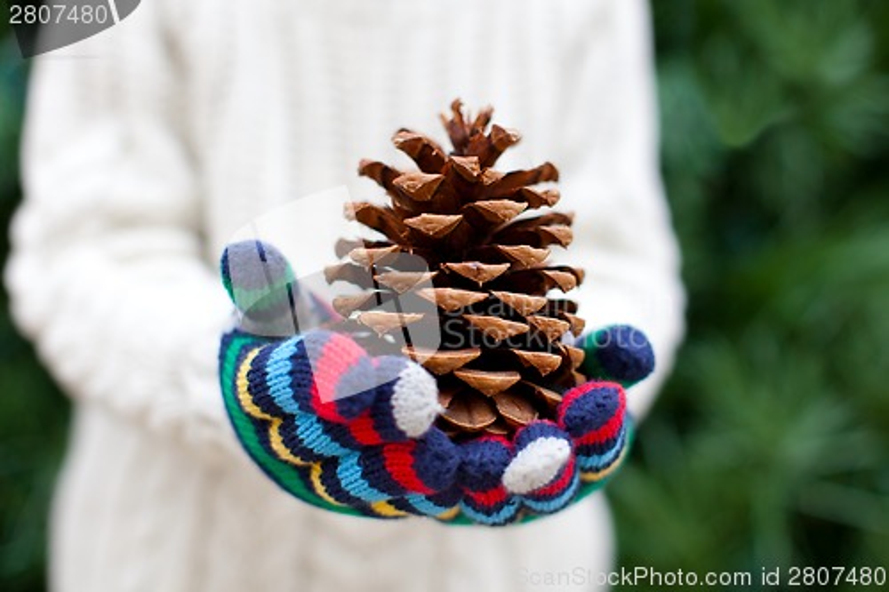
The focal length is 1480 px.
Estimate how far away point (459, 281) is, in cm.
57.9
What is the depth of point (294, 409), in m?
0.563
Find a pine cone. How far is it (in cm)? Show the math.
Location: (468, 274)
Edges: (422, 136), (518, 427)
Span in the image = sqrt((518 - 422)^2 + (427 - 136)^2) = 306 px
Physical span ≈ 12.0 cm
Depth = focal length * physical span / span in the image = 1480 * 12.0 / 306 = 58.0 cm
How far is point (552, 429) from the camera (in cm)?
56.1
